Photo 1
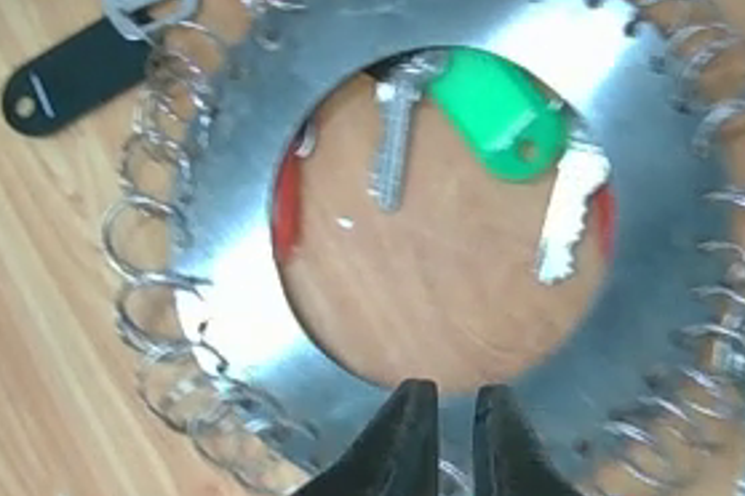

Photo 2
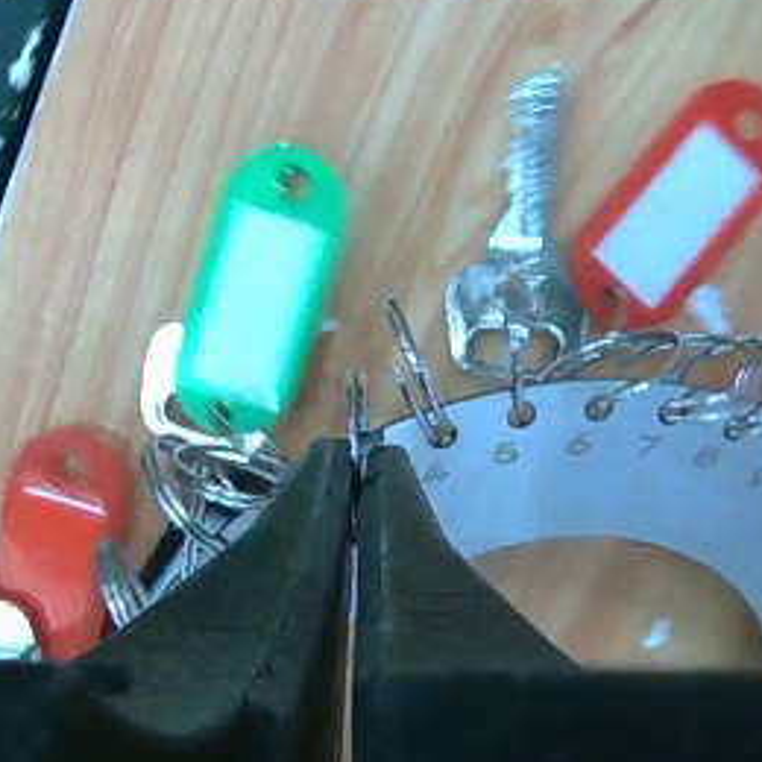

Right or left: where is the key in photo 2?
right

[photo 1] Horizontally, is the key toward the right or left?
right

